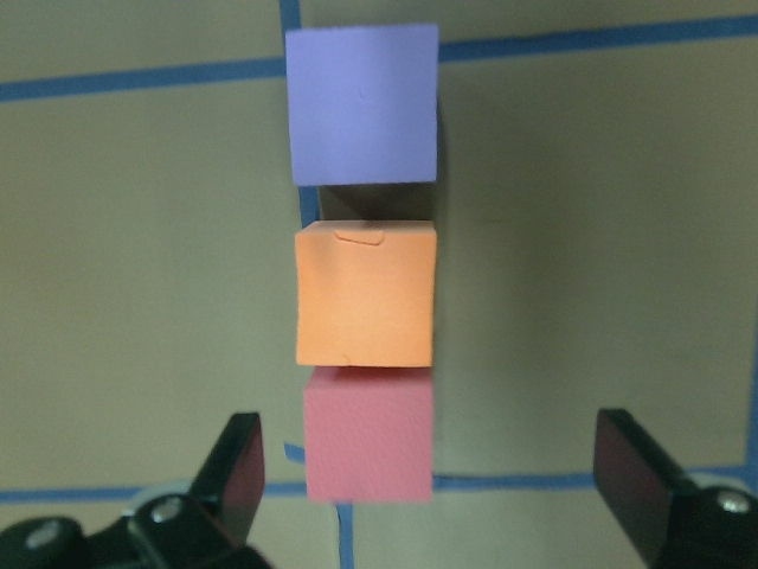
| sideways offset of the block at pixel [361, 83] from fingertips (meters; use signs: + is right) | -0.024 |
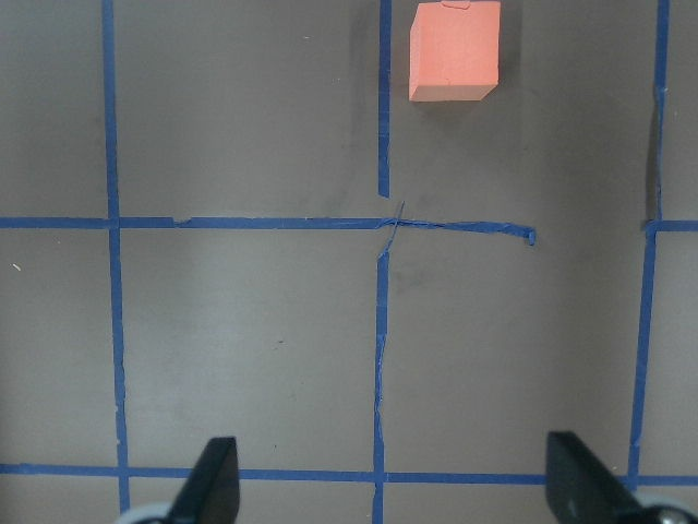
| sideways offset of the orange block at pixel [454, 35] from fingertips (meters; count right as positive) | 0.062 |
